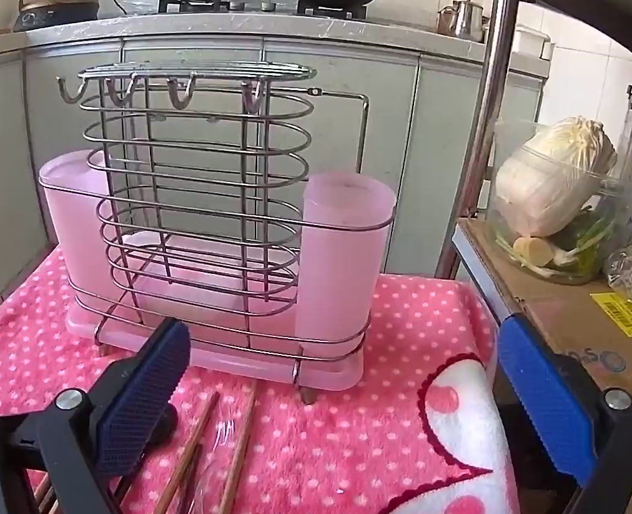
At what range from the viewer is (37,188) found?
1033mm

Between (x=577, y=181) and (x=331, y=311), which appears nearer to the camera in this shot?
(x=331, y=311)

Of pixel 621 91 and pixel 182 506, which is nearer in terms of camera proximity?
pixel 182 506

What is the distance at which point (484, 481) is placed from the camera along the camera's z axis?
8.82 inches

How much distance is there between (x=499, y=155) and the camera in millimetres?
435

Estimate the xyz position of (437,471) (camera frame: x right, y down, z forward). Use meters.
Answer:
(0.084, 0.160, 0.242)

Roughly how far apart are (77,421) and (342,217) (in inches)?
7.11

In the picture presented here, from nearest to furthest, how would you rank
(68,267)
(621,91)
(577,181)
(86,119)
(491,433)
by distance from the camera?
(491,433) → (68,267) → (577,181) → (621,91) → (86,119)

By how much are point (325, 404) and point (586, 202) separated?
37.2 cm

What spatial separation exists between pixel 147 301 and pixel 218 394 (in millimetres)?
106

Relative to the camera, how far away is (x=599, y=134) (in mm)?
397

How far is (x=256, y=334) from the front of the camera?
0.280m

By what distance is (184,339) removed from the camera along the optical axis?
4.41 inches

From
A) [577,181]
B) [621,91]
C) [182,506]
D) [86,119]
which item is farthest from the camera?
[86,119]

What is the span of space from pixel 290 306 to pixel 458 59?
0.832 m

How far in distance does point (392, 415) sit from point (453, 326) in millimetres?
121

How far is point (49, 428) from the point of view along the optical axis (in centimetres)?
6.0

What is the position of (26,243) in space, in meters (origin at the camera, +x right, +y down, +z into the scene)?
(-0.969, -0.008, 1.020)

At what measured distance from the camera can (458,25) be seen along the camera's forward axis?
1.000 m

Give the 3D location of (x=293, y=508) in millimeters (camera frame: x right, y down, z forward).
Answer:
(-18, 169, 219)

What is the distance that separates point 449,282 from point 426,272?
808 millimetres

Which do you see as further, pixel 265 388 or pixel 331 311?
pixel 265 388

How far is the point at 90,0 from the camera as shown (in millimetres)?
879
